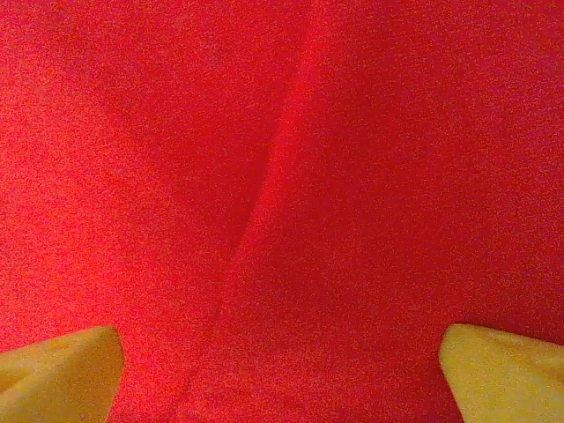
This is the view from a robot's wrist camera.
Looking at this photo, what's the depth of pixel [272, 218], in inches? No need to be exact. 4 in.
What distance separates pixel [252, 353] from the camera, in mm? 111 mm.
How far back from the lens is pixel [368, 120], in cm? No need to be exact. 8 cm.
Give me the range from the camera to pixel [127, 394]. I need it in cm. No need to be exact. 12 cm.
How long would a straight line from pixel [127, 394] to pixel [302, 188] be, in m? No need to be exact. 0.10 m.
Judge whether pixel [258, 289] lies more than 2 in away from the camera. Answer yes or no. Yes.
